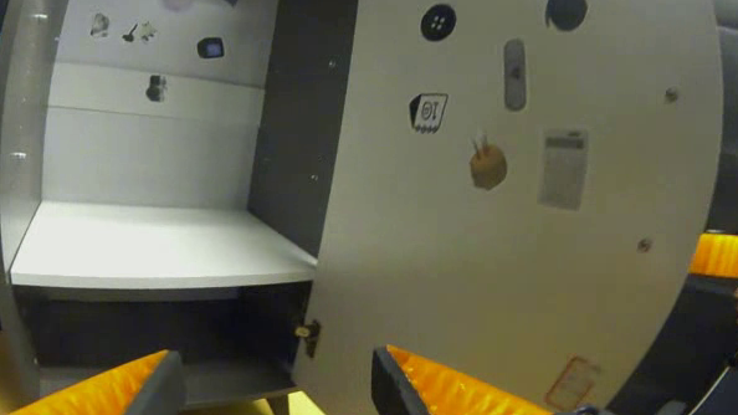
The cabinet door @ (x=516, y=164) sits 282 mm from the camera.
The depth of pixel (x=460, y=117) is 322 mm.
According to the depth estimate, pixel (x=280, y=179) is 606 mm from the camera.
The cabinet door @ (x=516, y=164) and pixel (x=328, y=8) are 386 mm apart.
